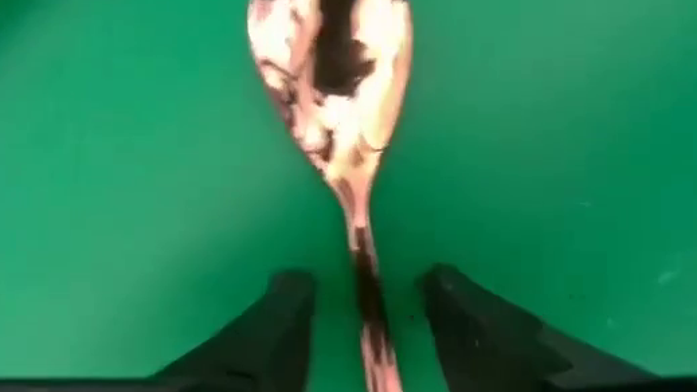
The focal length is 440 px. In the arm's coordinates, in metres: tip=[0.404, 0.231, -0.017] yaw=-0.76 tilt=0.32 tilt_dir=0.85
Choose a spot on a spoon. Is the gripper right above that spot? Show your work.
Spoon: pixel (329, 18)
Going straight down, the gripper lands at: (371, 293)
Offset right in the image ≈ -0.010 m
Offset up in the image ≈ 0.060 m
Image right, in the arm's axes = (cos(yaw), sin(yaw)) = (cos(-0.76), sin(-0.76)) = (0.725, -0.689)
Image up, in the arm's axes = (-sin(yaw), cos(yaw)) = (0.689, 0.725)
Move = offset right * image right + offset up * image up = -0.010 * (0.725, -0.689) + 0.060 * (0.689, 0.725) = (0.034, 0.050) m
New position = tip + move = (0.404, 0.231) + (0.034, 0.050) = (0.438, 0.281) m
Distance to move = sqrt(0.034^2 + 0.050^2) = 0.060 m
Lined up (within 0.02 m)? 0.060 >= 0.02, so no
